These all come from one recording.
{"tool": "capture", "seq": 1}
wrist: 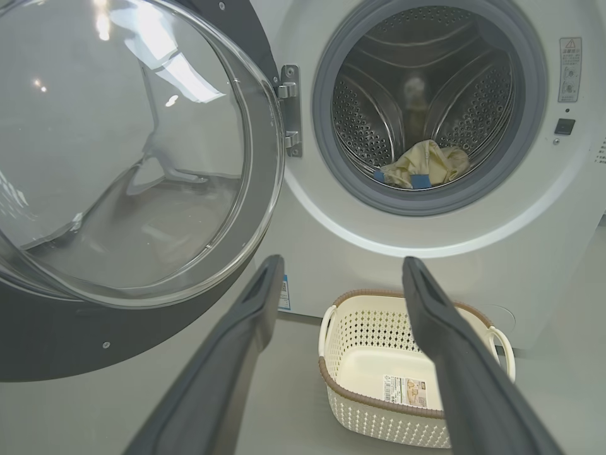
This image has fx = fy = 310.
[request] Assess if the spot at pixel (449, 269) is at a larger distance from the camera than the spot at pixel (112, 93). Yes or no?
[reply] yes
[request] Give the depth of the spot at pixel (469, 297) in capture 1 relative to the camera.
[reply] 53.8cm
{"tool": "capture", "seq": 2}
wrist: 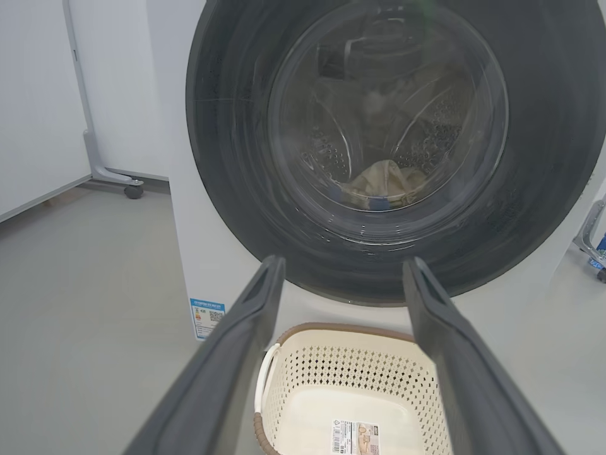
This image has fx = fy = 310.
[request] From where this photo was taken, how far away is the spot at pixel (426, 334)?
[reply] 8.3cm
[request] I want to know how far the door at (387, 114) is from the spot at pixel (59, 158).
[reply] 106.4cm
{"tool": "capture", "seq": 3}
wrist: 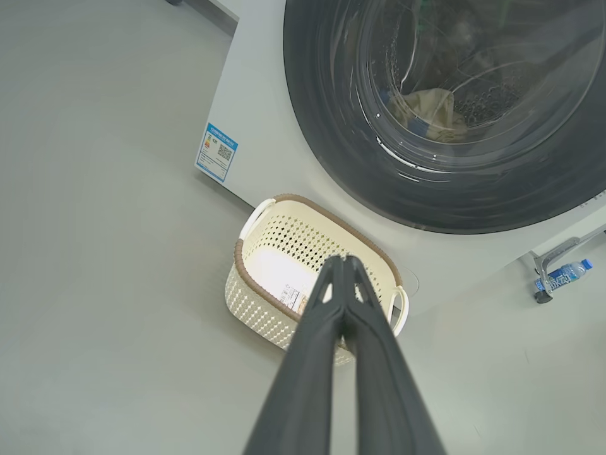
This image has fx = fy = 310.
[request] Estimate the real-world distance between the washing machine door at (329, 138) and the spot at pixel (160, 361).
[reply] 39.6cm
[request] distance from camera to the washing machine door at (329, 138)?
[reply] 46.1cm
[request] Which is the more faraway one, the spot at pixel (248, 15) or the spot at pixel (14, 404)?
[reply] the spot at pixel (248, 15)
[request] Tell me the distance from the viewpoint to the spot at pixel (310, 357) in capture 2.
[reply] 55.2cm
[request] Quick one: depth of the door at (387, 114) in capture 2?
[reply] 40.5cm
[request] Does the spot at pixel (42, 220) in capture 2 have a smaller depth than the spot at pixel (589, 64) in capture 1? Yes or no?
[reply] no
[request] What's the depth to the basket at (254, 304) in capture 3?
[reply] 44.5cm
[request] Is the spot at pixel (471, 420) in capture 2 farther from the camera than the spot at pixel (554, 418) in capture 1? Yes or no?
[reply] no
